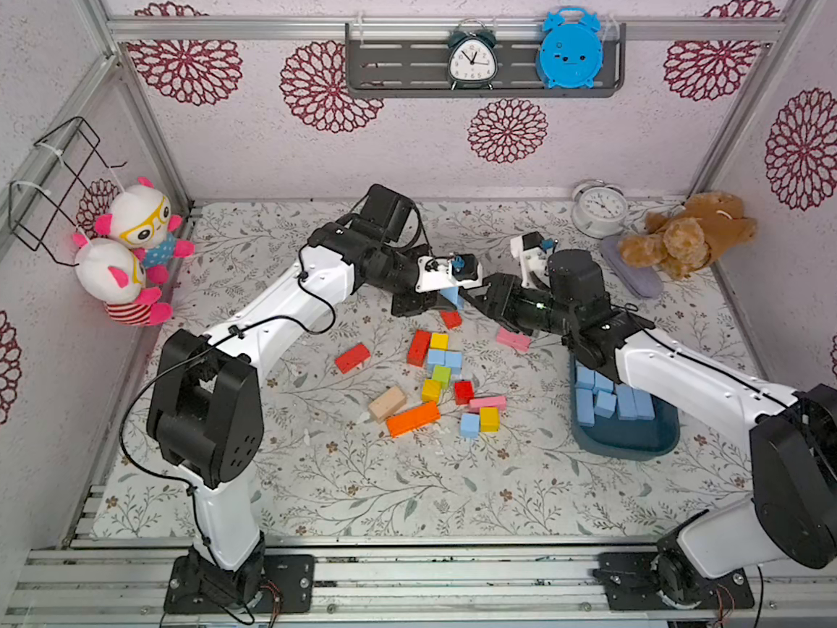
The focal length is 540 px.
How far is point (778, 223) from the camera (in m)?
1.01
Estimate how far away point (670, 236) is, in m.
0.98
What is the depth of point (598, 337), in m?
0.64
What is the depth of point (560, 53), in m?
0.91
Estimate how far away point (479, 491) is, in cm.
84.0
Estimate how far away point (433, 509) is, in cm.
82.2
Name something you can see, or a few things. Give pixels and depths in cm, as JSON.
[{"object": "white pink plush toy", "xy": [105, 269], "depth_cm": 84.2}, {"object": "red block", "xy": [357, 355], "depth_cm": 99.4}, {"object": "white plush with glasses", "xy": [139, 217], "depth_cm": 94.8}, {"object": "natural wood long block", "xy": [391, 401], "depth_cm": 91.0}, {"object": "blue alarm clock", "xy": [572, 43], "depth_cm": 91.2}, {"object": "dark green alarm clock", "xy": [472, 58], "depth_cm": 92.0}]
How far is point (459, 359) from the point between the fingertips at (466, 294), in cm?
16.4
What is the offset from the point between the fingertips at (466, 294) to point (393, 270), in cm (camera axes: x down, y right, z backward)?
-4.1, -11.2, 11.8
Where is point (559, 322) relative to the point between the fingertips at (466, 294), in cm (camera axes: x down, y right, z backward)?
2.8, 11.1, 12.9
